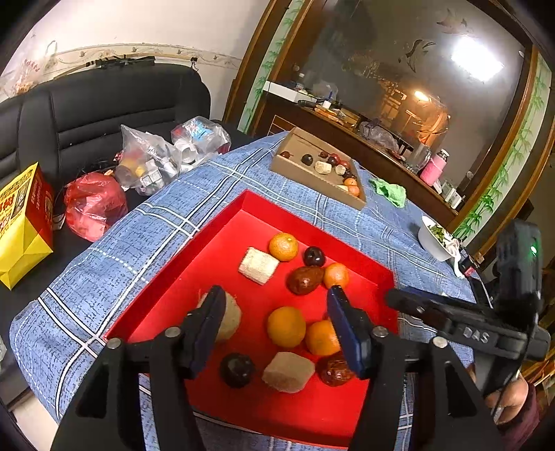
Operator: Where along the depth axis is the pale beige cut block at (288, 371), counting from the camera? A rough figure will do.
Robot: That's 13 cm.
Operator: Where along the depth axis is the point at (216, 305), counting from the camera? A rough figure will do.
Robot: That's 10 cm.
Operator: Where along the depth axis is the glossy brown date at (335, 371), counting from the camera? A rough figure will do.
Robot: That's 15 cm.
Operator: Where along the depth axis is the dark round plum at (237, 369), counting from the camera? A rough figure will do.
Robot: That's 12 cm.
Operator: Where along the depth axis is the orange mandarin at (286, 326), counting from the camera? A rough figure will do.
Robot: That's 16 cm.
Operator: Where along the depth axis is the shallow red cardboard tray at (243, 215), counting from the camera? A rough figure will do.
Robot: That's 28 cm.
